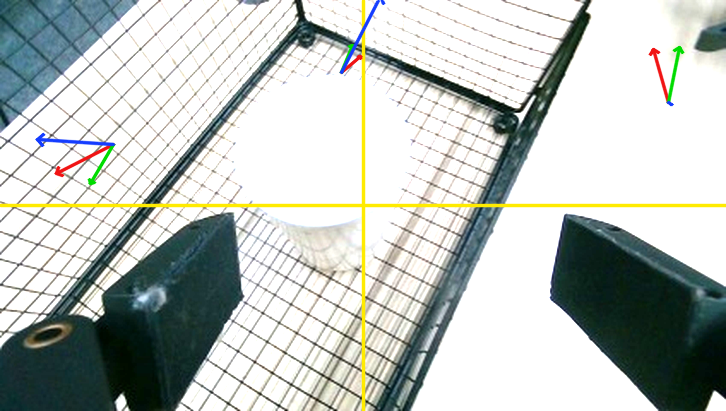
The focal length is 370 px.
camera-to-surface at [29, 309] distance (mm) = 230
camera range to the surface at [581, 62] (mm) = 312
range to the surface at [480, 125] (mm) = 285
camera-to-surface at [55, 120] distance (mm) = 287
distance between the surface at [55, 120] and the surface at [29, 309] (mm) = 146
